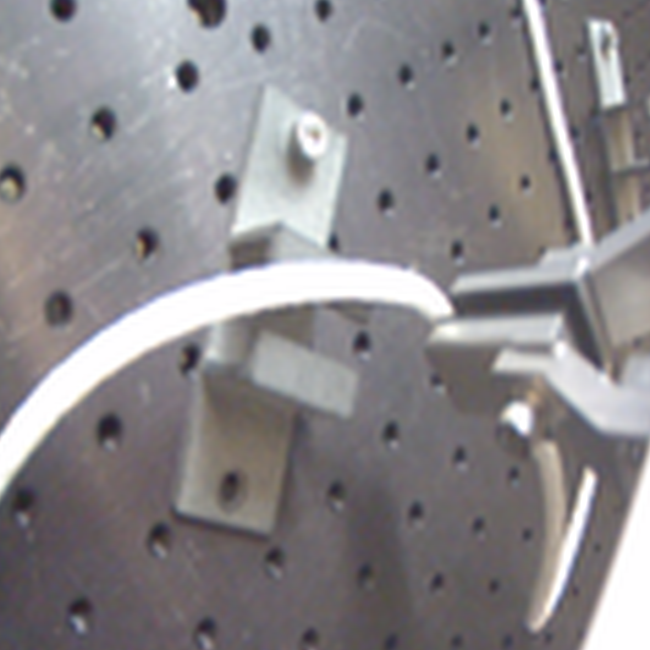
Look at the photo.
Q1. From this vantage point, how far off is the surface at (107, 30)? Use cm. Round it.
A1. The surface at (107, 30) has a depth from the camera of 13 centimeters.

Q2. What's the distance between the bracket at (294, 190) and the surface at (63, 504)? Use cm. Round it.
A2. Taking depth into account, the bracket at (294, 190) and the surface at (63, 504) are 9 centimeters apart.

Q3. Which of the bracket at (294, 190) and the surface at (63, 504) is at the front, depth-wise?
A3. Checking the bracket at (294, 190) against the surface at (63, 504), the one with less depth is the surface at (63, 504).

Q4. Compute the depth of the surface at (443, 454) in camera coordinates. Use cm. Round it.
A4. As far as I can tell, the surface at (443, 454) is 19 centimeters from the camera.

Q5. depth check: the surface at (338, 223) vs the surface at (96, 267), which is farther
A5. Between the surface at (338, 223) and the surface at (96, 267), the greater distance from the camera belongs to the surface at (338, 223).

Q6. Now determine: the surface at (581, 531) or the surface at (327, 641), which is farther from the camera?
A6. Between the surface at (581, 531) and the surface at (327, 641), the one lying at greater depth is the surface at (581, 531).

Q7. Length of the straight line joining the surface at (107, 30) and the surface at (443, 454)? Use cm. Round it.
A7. The surface at (107, 30) and the surface at (443, 454) are 14 centimeters apart.

